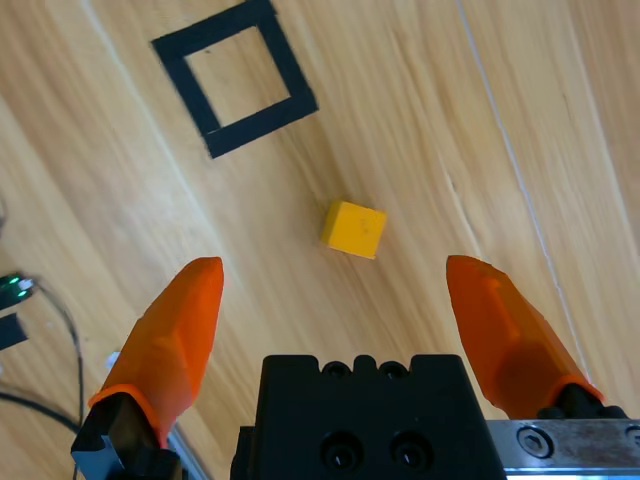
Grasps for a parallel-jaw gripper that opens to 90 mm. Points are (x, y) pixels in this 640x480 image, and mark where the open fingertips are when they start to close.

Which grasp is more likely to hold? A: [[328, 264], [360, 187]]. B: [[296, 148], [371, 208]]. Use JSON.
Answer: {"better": "A", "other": "finger_hits_object"}

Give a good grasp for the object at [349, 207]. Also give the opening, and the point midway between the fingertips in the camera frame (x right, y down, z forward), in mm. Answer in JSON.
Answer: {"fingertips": [[329, 262], [369, 191]], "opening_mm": 73, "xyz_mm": [26, -19, 350]}

